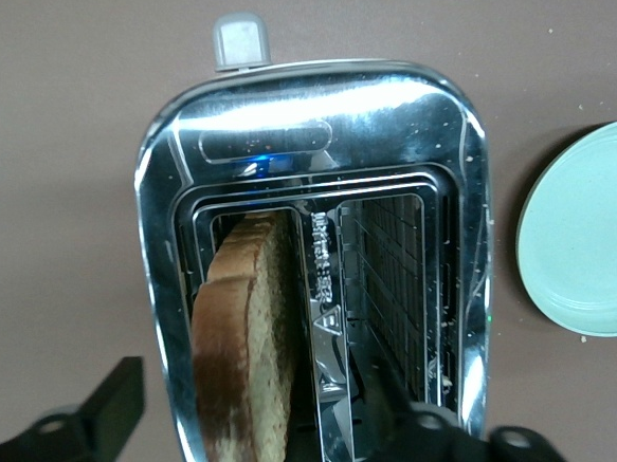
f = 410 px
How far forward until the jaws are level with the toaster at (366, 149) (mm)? roughly 6 mm
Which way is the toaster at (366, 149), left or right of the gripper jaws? right
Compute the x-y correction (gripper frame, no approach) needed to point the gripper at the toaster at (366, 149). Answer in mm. 44 mm right and 87 mm up
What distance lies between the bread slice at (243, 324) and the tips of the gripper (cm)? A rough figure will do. roughly 4 cm
